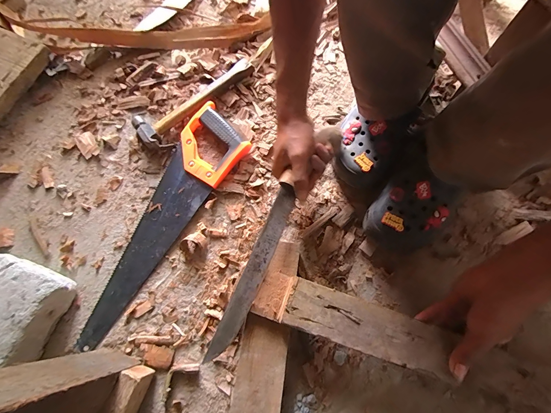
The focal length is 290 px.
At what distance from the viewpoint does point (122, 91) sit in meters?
0.574

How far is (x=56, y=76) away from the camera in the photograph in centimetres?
57.9

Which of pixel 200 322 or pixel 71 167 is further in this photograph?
pixel 71 167

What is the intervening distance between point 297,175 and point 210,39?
398 mm

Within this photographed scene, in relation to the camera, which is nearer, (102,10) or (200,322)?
(200,322)

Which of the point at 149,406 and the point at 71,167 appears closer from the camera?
the point at 149,406

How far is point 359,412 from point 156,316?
30.8 centimetres

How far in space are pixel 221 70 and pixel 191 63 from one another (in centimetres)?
6.7

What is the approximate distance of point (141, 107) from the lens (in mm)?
558

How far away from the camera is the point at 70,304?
433 millimetres

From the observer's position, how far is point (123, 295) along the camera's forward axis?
1.441 feet

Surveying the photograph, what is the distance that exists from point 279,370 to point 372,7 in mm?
403

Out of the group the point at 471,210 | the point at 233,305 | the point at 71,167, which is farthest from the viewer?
the point at 71,167

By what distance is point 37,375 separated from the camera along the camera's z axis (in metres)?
0.266

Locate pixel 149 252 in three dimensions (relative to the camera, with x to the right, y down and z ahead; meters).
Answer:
(-0.198, 0.072, 0.457)

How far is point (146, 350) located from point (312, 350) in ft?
0.760

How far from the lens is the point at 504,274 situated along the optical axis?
30.2 cm

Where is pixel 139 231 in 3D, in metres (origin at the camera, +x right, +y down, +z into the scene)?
(-0.220, 0.041, 0.470)

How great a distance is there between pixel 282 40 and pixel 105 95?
39.6cm

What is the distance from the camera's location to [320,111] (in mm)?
546

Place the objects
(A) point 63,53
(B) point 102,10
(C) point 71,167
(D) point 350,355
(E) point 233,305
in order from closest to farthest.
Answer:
(E) point 233,305, (D) point 350,355, (C) point 71,167, (A) point 63,53, (B) point 102,10

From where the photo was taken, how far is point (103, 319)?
43.1cm

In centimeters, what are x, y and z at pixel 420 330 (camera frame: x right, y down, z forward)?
(17.8, 15.3, 35.7)
